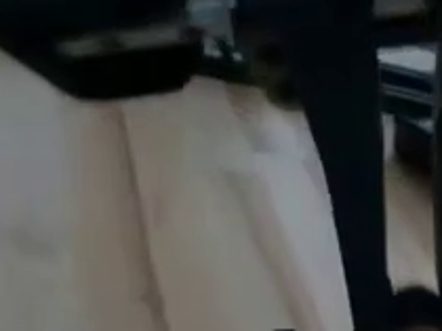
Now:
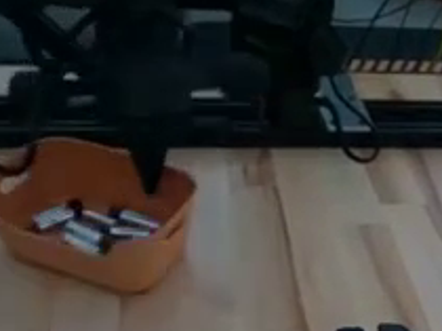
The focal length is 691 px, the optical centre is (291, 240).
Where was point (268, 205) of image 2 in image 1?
[108, 127]
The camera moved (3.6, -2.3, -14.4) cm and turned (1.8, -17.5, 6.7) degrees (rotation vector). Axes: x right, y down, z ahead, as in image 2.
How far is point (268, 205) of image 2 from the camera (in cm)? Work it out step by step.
In image 1: (108, 127)
Lens distortion: small
Corrected for the turn = (108, 127) rotated by (-1.8, 17.5, -6.7) degrees = (313, 162)
Shift in x = 313 - 268 = 45 px
Pixels from centre = 313 - 291 = 22 px
Depth = (focal length × move right - pixels from centre × move ahead) / shift = (691 × 3.6 - 22 × (-14.4)) / 45 = (2487.6 - (-316.8)) / 45 = 2804.4 / 45 = 62.3 cm
